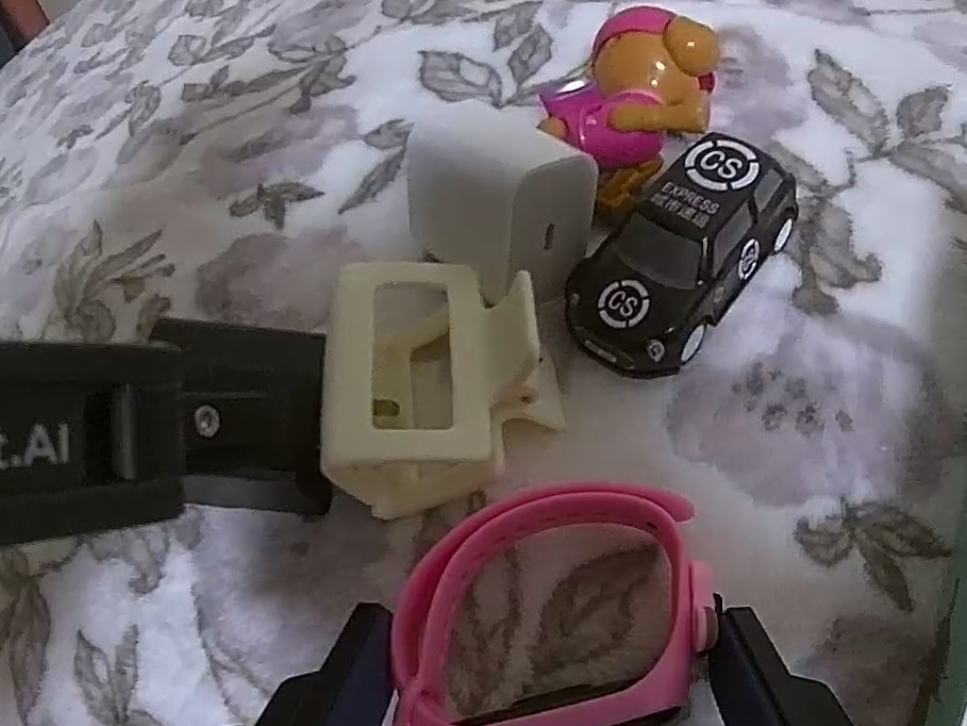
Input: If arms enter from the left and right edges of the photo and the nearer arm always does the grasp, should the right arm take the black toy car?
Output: yes
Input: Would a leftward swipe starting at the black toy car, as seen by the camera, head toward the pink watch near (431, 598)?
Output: yes
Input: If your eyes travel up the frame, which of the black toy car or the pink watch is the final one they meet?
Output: the black toy car
